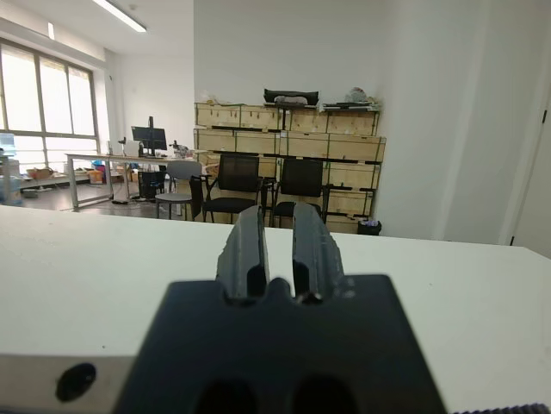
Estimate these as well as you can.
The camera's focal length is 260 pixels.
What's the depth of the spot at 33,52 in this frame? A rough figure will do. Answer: Maybe 3.5 m.
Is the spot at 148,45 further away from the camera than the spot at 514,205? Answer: yes
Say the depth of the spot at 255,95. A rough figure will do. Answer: The camera is 2.8 m from the spot at 255,95.
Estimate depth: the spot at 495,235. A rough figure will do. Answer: The depth is 2.2 m.
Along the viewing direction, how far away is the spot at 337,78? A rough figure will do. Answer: It's about 2.6 m away.
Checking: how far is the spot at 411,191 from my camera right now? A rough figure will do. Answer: Maybe 2.4 m.
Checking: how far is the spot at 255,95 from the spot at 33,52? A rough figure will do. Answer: It comes to 3.6 m.
